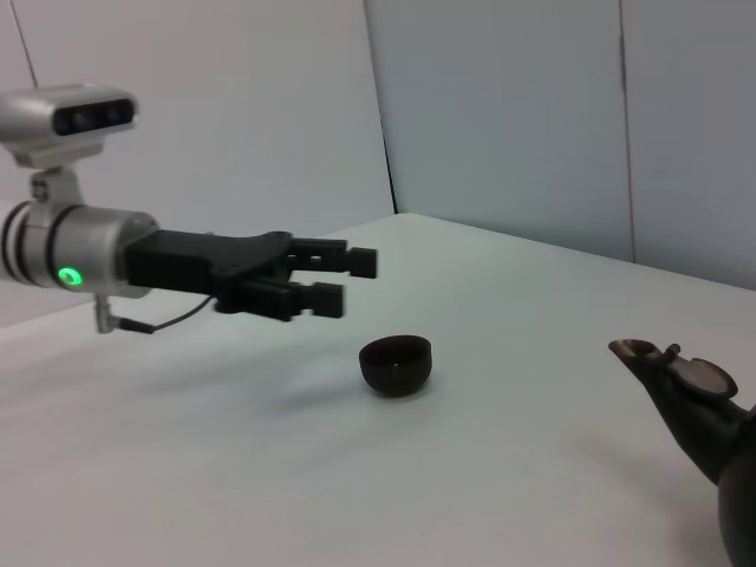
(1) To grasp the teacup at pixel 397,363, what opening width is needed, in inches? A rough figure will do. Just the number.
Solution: 2
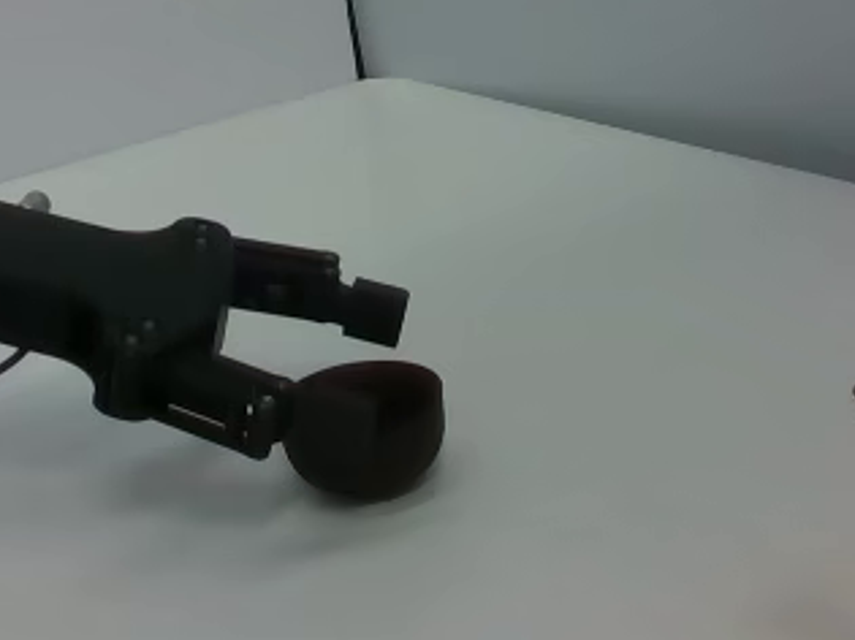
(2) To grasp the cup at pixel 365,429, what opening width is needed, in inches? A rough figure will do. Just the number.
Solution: 2
